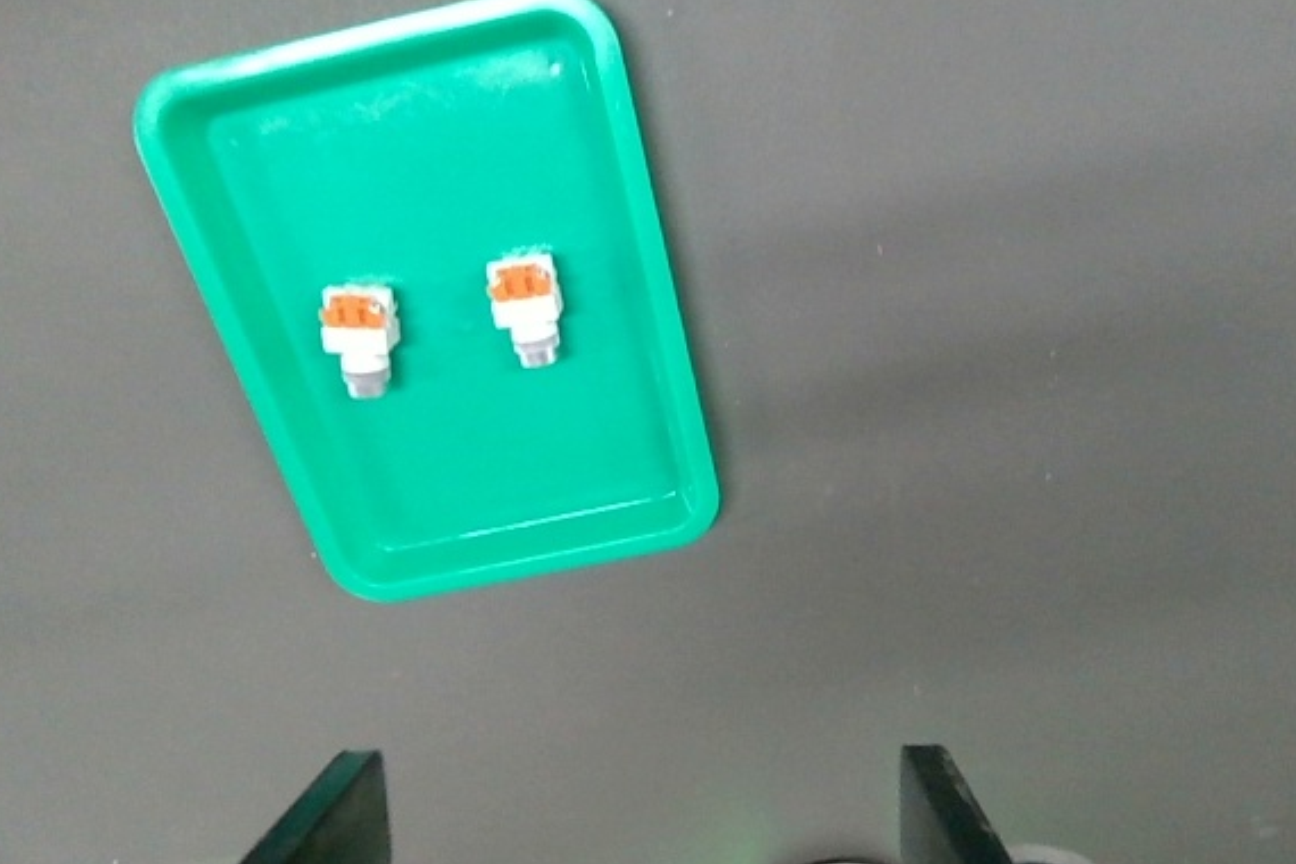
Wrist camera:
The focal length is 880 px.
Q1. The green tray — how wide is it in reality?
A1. 26.2 cm.

